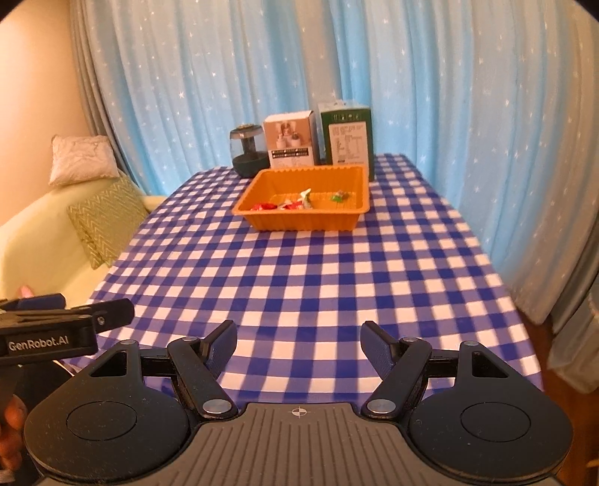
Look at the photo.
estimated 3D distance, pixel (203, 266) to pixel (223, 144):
86.1 cm
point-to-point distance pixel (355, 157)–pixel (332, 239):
27.8 cm
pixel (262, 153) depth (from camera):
85.7 cm
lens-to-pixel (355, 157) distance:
68.2 cm
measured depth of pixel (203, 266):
52.5 cm
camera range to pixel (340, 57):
78.7 cm
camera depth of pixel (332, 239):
54.0 cm
